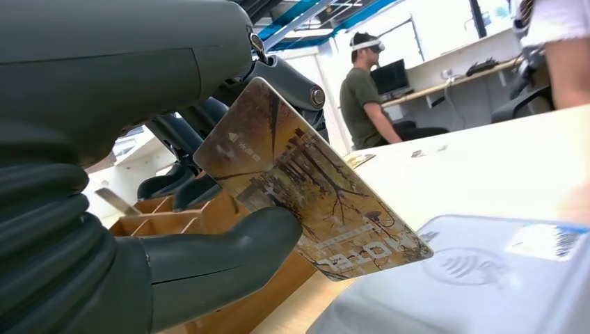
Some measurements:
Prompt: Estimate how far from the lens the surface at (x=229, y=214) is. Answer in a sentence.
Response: The camera is 18.2 centimeters from the surface at (x=229, y=214).

